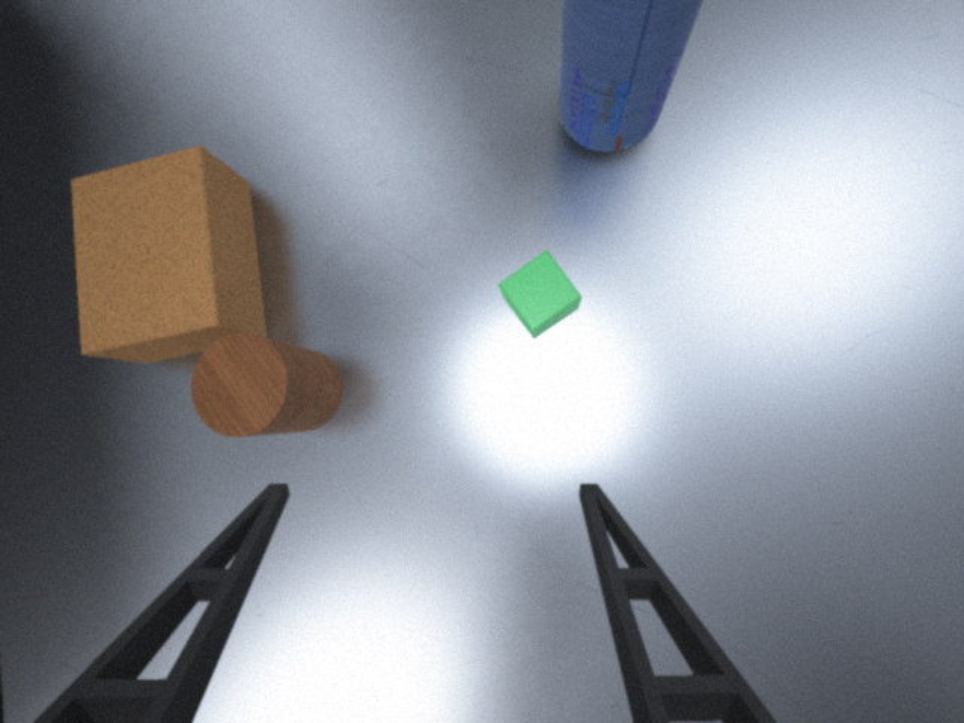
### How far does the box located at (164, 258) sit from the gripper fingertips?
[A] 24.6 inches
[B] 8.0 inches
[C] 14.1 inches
[B]

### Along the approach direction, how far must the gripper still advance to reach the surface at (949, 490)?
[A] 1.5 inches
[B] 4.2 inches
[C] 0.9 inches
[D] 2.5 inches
[D]

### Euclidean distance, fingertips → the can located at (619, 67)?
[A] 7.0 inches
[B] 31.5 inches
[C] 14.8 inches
[A]

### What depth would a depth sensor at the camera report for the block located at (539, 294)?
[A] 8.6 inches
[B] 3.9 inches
[A]

